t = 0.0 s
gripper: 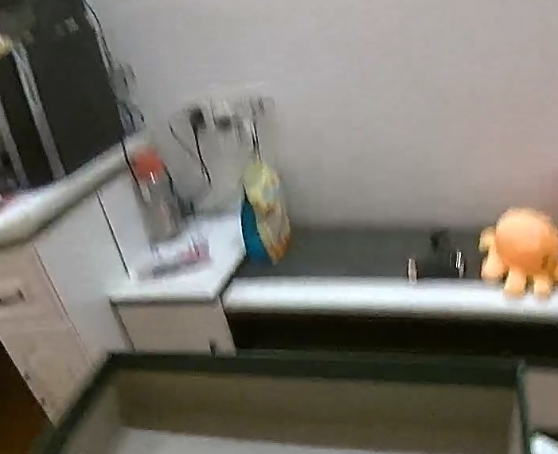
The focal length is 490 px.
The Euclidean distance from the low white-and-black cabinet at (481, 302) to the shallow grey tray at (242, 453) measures 72.7 centimeters.
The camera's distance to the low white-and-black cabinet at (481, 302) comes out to 88.4 centimeters.
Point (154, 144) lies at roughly 137.2 centimeters from the camera.
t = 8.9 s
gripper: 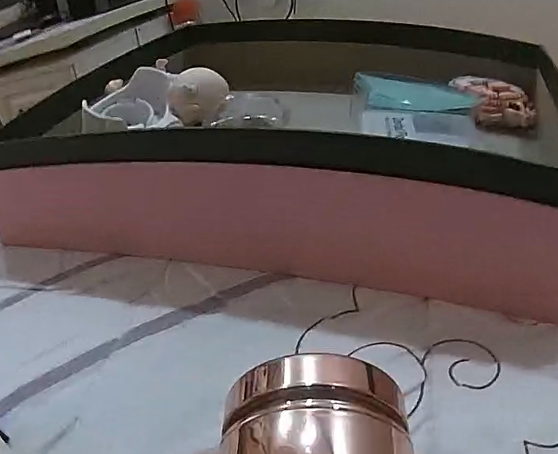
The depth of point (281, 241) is 17.9 centimeters.
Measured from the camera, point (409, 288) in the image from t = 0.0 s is 97.2 centimeters away.
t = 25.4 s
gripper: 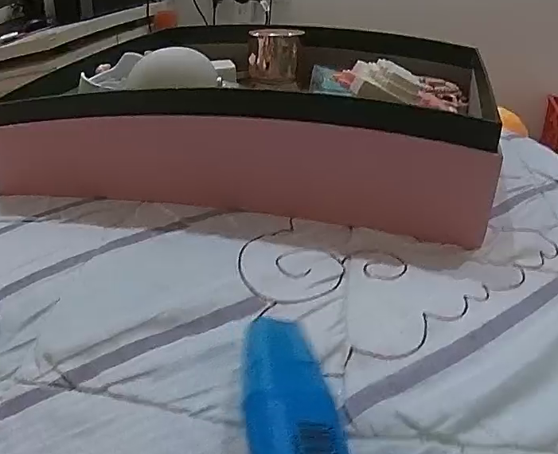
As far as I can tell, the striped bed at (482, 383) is 13.4 centimeters from the camera.
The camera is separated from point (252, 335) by 13.8 centimeters.
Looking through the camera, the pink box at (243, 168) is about 22.0 centimeters away.
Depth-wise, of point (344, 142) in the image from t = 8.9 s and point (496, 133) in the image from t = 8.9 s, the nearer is point (344, 142) in the image from t = 8.9 s.
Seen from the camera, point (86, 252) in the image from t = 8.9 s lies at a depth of 21.9 centimeters.
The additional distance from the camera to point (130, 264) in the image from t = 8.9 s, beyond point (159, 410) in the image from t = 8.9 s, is 6.6 centimeters.
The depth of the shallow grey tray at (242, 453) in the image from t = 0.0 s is 28.7 centimeters.
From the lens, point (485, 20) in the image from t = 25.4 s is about 114.9 centimeters away.
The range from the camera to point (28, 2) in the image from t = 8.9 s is 141.1 centimeters.
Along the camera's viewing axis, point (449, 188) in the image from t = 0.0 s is 118.2 centimeters out.
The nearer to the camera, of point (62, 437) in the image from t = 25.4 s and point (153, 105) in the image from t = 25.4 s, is point (62, 437) in the image from t = 25.4 s.
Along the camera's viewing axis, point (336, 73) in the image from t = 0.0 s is 114.9 centimeters out.
